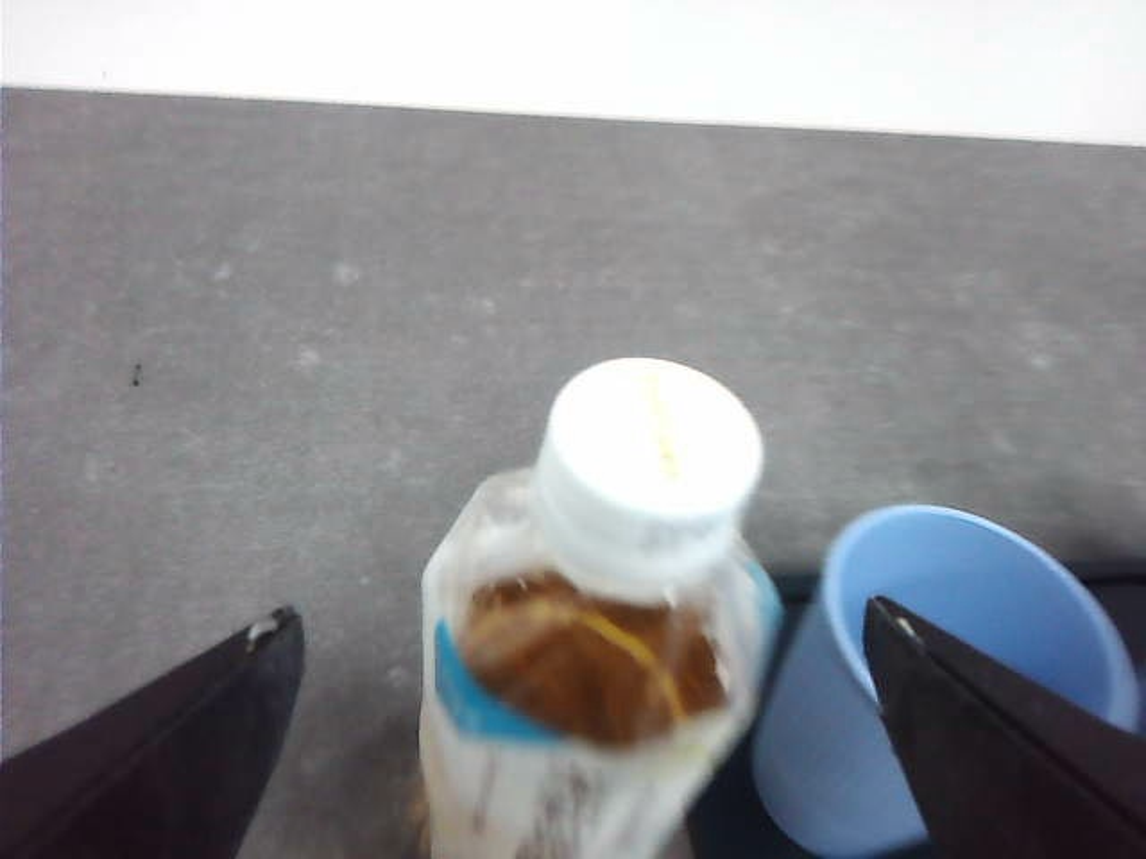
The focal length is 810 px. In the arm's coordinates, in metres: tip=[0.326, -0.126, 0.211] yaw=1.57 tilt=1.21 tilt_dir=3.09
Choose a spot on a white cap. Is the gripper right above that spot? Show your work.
White cap: at (650, 453)
Spot straight below the gripper: (589, 639)
Error right in the picture ≈ 0.004 m
Error up in the picture ≈ 0.010 m
Picture right, in the arm's axes = (cos(yaw), sin(yaw)) = (cos(1.57), sin(1.57)) = (0.001, 1.000)
Picture up, in the arm's axes = (-sin(yaw), cos(yaw)) = (-1.000, 0.001)
Move = error right * picture right + error up * picture up = 0.004 * (0.001, 1.000) + 0.010 * (-1.000, 0.001) = (-0.010, 0.004) m
Goal = tip + move = (0.326, -0.126) + (-0.010, 0.004) = (0.316, -0.122) m
Distance to move = sqrt((-0.010)^2 + 0.004^2) = 0.011 m
Lined up (within 0.02 m)? 0.011 < 0.02, so yes
